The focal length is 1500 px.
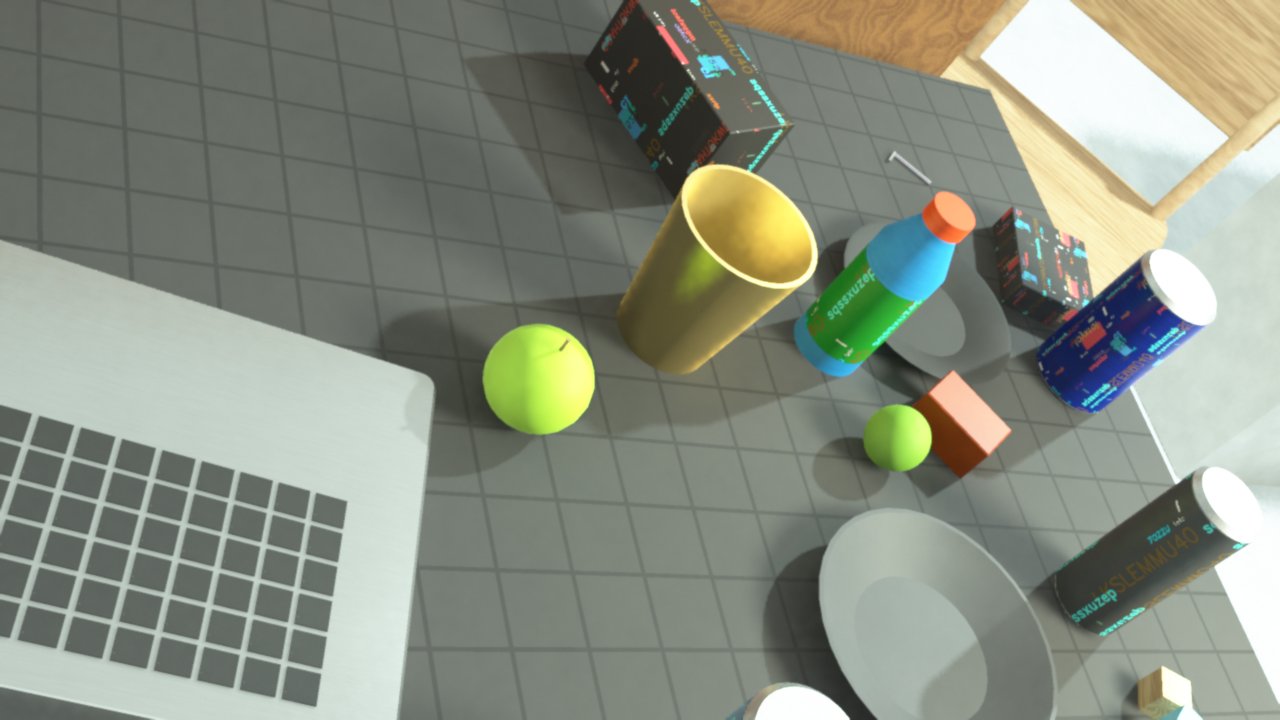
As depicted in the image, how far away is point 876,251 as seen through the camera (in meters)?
0.940

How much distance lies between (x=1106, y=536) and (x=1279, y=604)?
194.4cm

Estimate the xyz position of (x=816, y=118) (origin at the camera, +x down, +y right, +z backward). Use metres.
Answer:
(-0.189, 0.138, -1.174)

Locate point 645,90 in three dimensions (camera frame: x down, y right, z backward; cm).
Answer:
(-18.5, 0.4, -102.7)

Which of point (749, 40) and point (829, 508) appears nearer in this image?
point (829, 508)

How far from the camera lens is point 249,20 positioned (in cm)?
93.0

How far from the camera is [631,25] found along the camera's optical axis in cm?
102.5

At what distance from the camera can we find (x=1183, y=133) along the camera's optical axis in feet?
11.828

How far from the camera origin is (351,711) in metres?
0.681

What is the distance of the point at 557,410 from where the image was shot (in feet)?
2.655

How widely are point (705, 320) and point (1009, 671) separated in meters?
0.282

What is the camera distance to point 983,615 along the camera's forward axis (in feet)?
3.029

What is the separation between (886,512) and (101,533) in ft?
1.511

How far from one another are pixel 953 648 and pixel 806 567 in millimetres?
104

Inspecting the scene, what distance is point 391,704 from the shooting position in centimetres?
69.3

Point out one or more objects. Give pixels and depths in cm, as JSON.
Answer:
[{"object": "cup", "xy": [698, 286], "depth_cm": 85.8}, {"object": "plate", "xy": [932, 623], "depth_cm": 90.5}]

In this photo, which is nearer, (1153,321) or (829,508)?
(829,508)

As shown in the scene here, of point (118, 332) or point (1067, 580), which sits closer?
point (118, 332)
